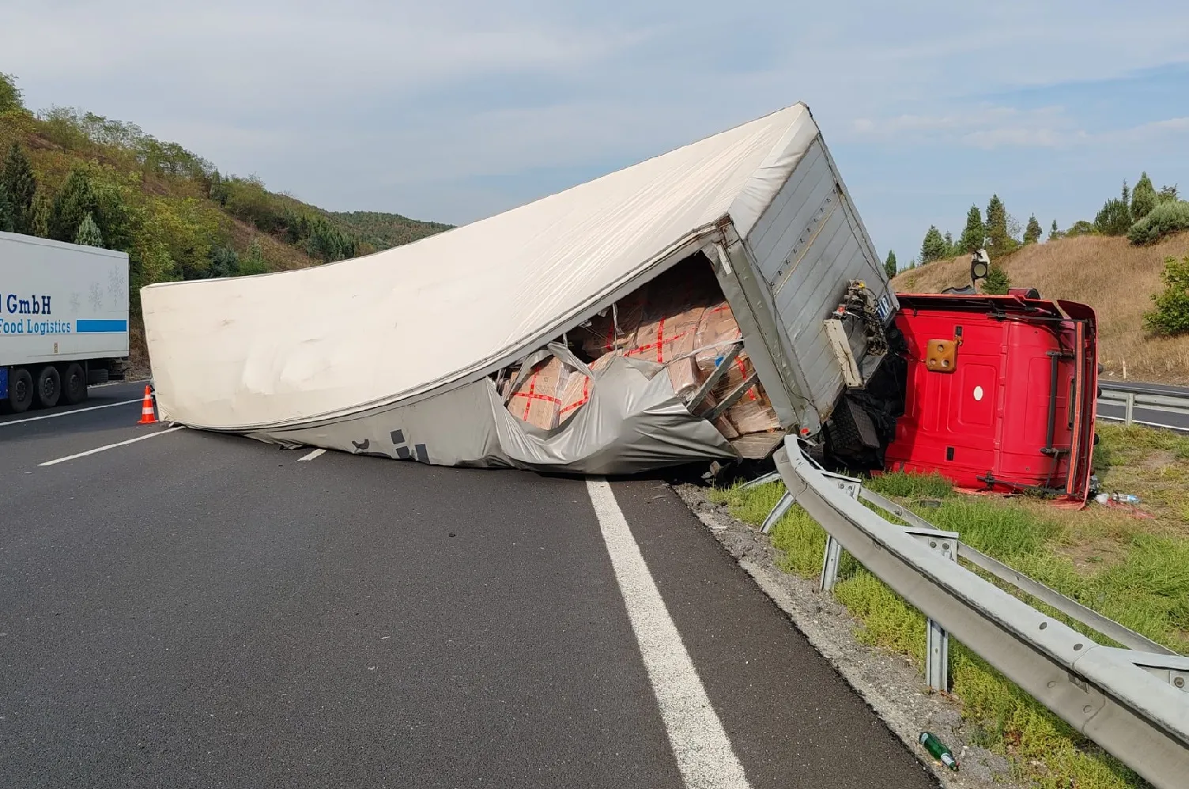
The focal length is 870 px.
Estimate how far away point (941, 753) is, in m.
2.87
